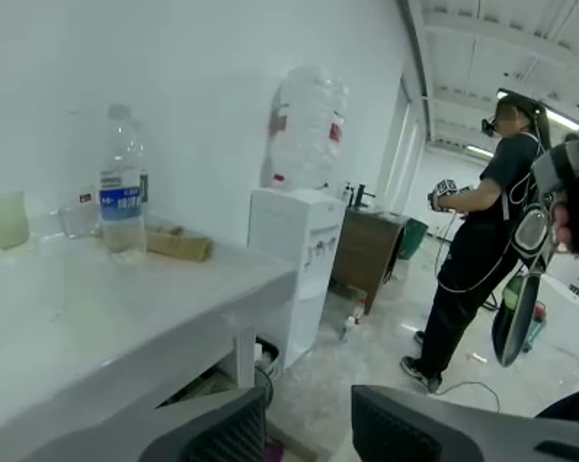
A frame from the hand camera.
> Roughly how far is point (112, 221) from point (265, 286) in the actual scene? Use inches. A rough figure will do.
10 inches.
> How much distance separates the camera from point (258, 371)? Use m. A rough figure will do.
0.75 meters.
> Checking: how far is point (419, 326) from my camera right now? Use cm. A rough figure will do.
147 centimeters.
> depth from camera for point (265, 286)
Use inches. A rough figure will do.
10 inches.
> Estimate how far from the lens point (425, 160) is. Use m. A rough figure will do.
4.57 meters.
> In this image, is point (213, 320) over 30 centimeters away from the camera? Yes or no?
No.
